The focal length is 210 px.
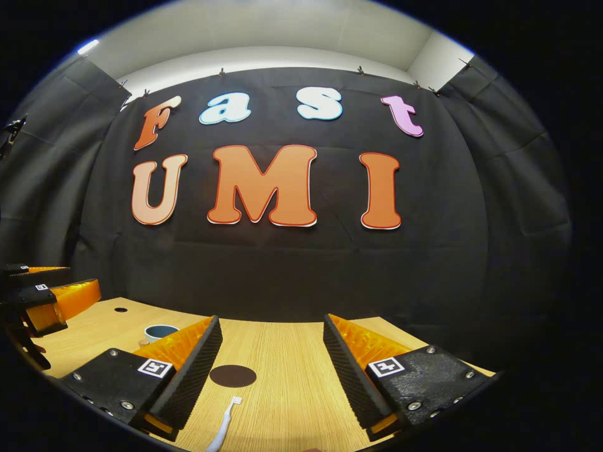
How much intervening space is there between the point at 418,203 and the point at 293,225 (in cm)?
46.7

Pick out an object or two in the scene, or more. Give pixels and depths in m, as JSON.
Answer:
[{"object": "light wooden desktop", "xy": [281, 383], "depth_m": 0.265}]

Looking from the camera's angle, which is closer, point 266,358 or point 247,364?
point 247,364

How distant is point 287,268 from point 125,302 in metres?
0.68

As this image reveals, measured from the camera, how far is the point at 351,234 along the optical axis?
63.4 cm

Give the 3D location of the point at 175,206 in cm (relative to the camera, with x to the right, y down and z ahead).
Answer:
(-46.7, -9.0, 64.3)

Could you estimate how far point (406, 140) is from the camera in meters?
0.66

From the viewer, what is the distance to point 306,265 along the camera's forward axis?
63.0 cm

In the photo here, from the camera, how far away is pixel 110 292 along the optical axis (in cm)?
53.0

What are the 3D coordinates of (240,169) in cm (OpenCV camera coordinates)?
(-20.3, -22.2, 64.4)

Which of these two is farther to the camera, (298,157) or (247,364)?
(298,157)

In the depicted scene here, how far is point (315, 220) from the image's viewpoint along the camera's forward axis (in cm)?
63.5

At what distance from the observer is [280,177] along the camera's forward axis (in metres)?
0.64

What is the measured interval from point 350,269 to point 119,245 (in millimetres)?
969

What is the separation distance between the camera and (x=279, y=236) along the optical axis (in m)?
0.64

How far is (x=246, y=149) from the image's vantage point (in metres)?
0.65

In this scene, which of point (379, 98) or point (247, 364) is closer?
point (247, 364)

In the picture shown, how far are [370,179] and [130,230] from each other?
0.98m
